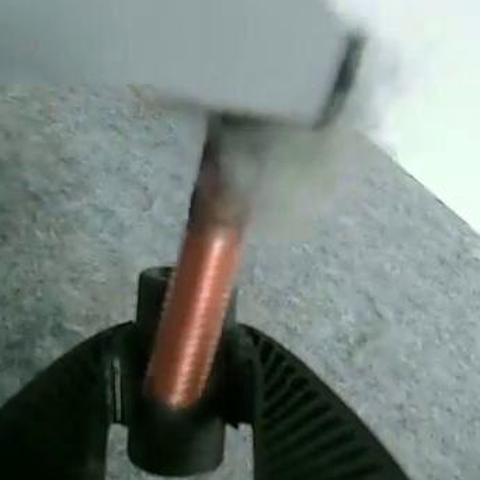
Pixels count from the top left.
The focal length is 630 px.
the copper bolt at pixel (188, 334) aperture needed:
1 cm
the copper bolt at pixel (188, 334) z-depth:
11 cm
